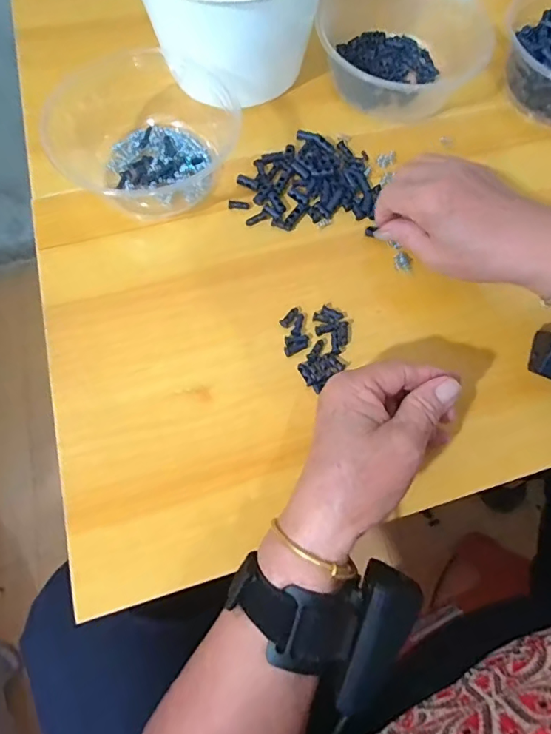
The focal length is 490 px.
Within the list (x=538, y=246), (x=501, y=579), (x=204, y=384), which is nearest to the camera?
(x=538, y=246)

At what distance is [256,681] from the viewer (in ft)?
0.830

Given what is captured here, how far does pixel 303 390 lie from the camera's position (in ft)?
1.076

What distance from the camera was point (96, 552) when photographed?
295 mm

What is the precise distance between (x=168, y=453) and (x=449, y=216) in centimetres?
22.6

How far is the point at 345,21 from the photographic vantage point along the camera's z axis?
41.2 cm

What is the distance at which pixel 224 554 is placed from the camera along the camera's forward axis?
30.3 cm

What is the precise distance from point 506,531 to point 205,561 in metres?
0.617

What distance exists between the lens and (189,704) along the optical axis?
25.8cm

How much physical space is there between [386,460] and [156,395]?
0.155 m

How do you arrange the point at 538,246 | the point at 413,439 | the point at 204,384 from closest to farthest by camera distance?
the point at 413,439 → the point at 538,246 → the point at 204,384

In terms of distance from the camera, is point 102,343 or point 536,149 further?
point 536,149

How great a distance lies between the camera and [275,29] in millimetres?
343

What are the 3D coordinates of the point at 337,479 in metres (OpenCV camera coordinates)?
(0.031, 0.053, 0.247)

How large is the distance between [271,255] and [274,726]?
0.895 feet

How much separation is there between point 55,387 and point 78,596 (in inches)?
4.81

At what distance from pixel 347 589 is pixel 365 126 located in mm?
347

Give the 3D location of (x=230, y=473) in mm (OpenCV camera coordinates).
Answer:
(-27, 64, 314)

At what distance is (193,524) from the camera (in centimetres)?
30.6

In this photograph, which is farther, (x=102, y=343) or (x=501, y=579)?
(x=501, y=579)

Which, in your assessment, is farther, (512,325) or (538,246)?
(512,325)

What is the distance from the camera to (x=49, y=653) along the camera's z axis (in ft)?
1.071

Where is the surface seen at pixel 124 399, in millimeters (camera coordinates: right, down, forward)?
(-95, 19, 320)
